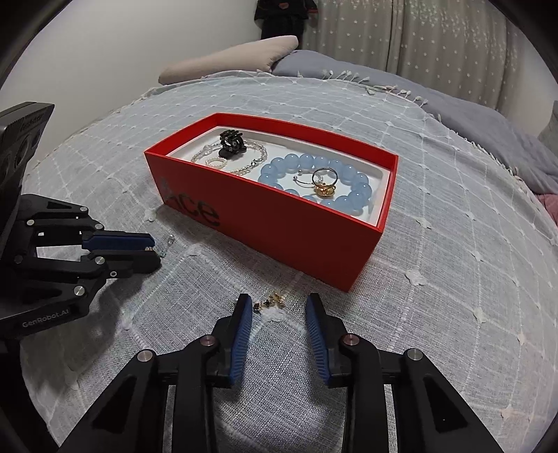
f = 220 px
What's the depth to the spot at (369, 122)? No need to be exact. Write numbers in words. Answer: Thirty-three centimetres
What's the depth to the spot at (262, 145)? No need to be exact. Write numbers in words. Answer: Seventeen centimetres
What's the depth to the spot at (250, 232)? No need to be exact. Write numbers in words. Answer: Fourteen centimetres
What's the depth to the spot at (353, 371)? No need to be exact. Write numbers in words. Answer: Six centimetres
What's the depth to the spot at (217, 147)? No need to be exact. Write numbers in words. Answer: Seventeen centimetres
